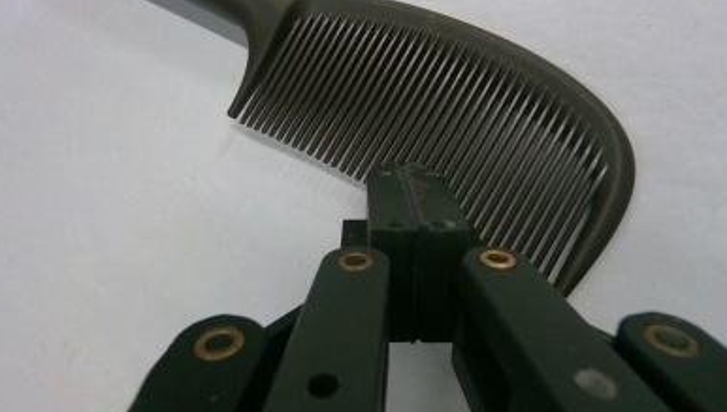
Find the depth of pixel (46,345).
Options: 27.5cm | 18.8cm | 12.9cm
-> 12.9cm
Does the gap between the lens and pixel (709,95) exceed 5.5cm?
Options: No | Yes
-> Yes
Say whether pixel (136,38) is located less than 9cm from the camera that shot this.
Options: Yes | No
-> No
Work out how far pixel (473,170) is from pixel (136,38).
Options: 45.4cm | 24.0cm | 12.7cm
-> 12.7cm
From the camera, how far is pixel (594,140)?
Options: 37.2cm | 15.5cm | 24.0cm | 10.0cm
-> 10.0cm
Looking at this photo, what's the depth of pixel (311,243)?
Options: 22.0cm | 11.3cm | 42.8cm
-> 11.3cm
